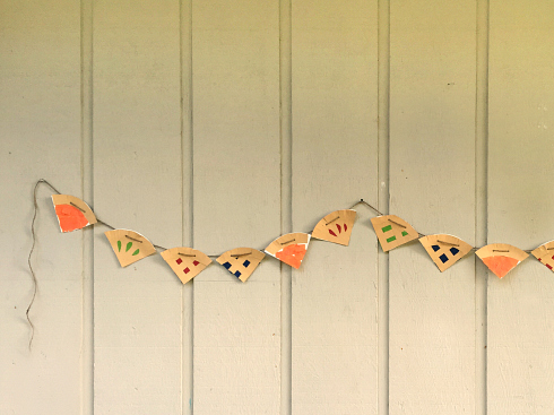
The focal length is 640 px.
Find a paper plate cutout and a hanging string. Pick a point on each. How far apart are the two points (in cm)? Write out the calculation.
Paper plate cutout: at (129, 245), depth ≈ 171.6 cm
Hanging string: at (377, 212), depth ≈ 172.3 cm
Gap across the image ≈ 66.8 cm
Depth gap = 172.3 - 171.6 = 0.7 cm
Distance = sqrt(gap across the image^2 + depth gap^2) = sqrt(66.8^2 + 0.7^2) = 66.8 cm
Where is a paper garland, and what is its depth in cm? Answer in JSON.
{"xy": [384, 232], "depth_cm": 171.5}
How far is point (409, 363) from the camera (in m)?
1.723
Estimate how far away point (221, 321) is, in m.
1.725
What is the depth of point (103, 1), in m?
1.720
